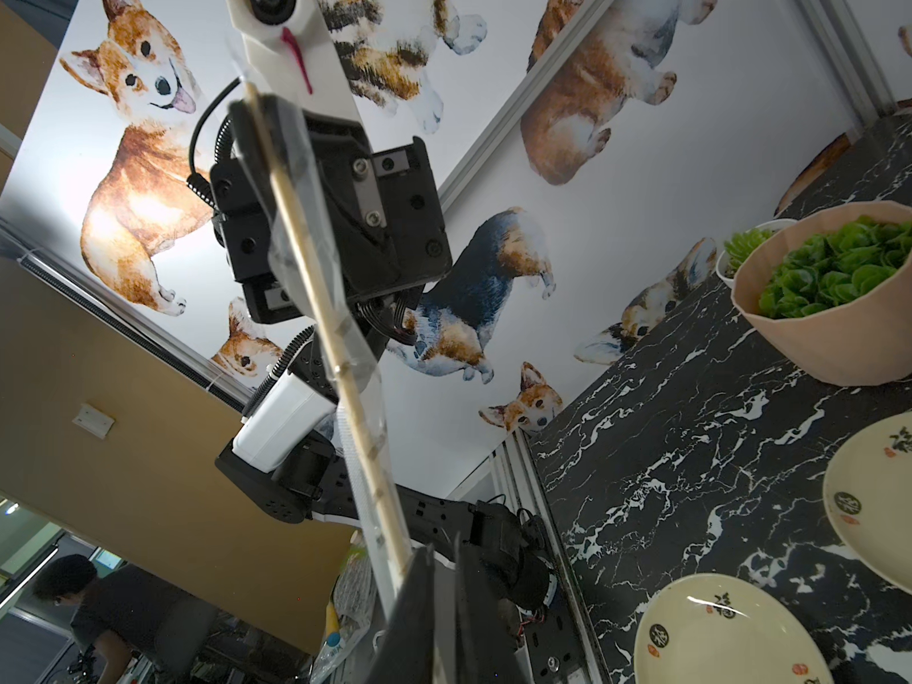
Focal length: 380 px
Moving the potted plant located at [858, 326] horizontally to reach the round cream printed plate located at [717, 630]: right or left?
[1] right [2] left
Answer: [2]
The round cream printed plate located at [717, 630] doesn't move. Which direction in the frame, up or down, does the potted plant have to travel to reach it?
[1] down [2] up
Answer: [1]
